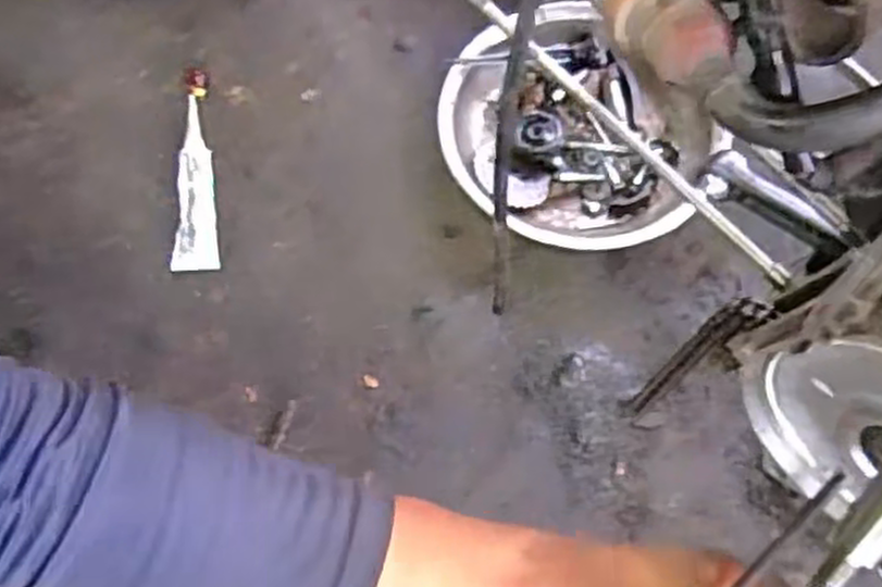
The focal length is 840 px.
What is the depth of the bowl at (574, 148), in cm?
64.6
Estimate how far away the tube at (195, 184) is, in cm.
66.5
